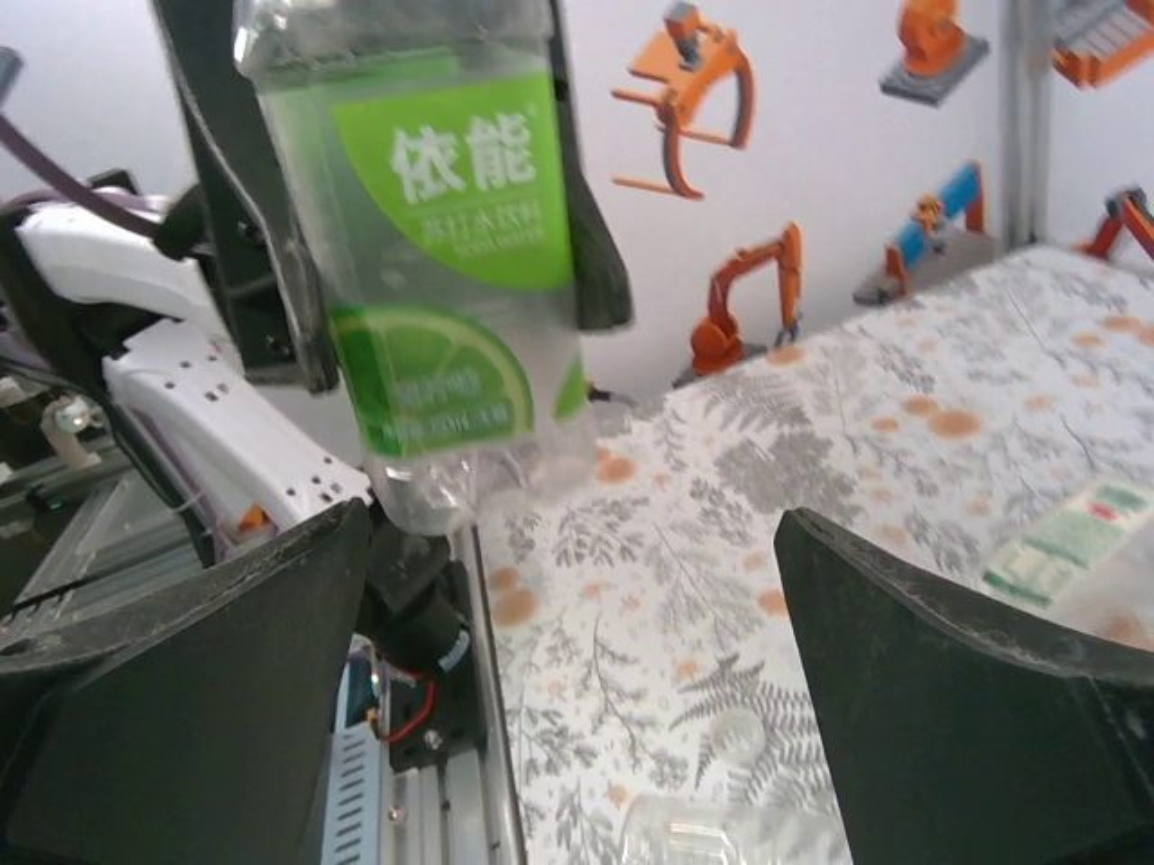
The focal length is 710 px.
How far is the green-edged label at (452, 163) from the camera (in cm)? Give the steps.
Actual size: about 3.2 cm
Edge pixels: (441, 91), (470, 274)
Size in pixels = sqrt((470 - 441)^2 + (274 - 91)^2) = 185 px
Distance = focal length * actual size / size in pixels = 710 * 3.2 / 185 = 12.3 cm
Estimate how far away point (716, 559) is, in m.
0.564
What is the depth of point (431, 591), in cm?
52.9
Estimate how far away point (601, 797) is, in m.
0.432
